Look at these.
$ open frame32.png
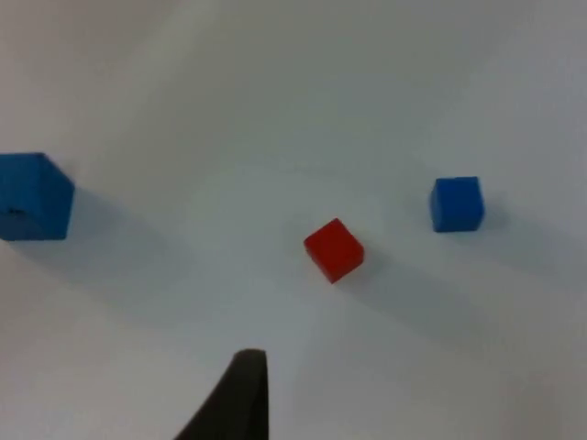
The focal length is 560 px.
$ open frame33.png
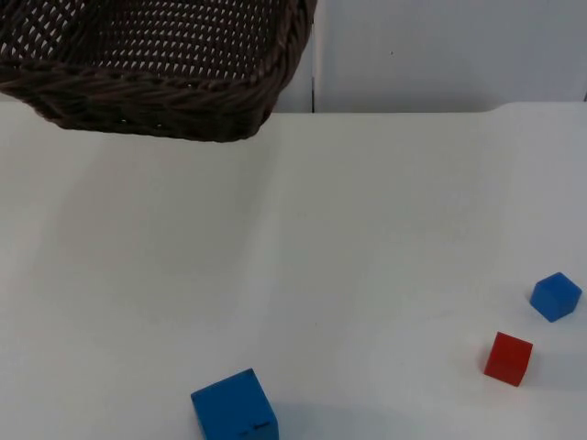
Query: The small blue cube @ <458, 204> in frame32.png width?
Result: 3.6cm
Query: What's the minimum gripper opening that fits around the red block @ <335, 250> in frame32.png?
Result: 3.1cm
